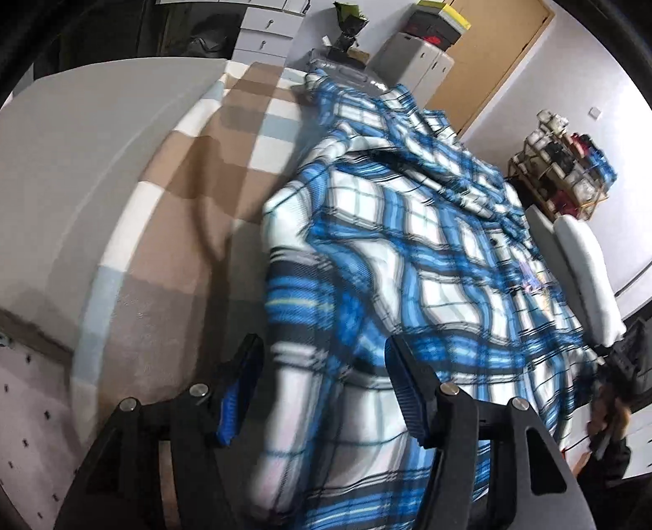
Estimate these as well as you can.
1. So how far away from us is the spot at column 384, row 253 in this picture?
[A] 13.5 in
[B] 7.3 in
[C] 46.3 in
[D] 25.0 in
B
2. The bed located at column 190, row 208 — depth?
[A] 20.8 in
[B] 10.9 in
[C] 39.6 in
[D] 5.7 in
D
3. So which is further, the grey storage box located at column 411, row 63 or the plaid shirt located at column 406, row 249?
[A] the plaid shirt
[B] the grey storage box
B
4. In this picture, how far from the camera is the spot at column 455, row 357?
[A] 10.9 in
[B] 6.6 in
B
